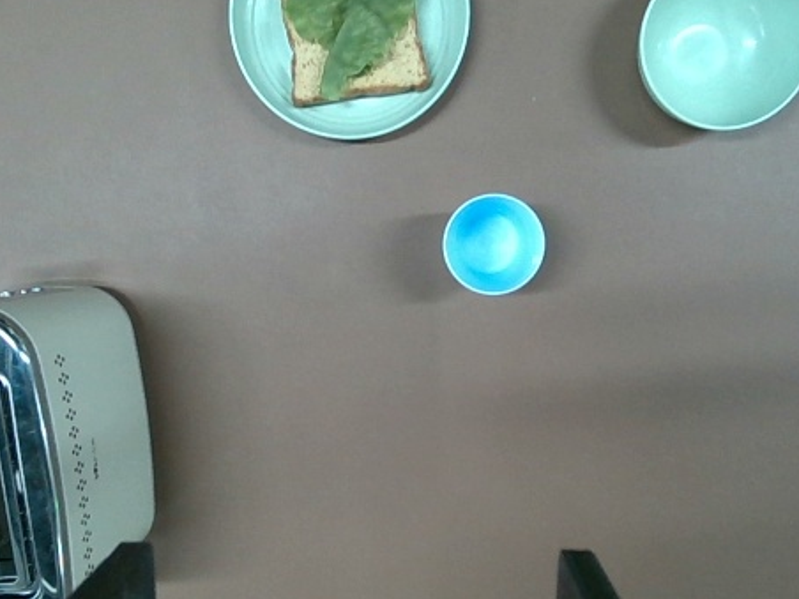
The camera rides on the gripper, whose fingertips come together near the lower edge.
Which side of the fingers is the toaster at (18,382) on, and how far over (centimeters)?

I'd say 24.5 cm left.

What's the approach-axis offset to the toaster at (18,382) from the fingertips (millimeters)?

About 292 mm, forward only.

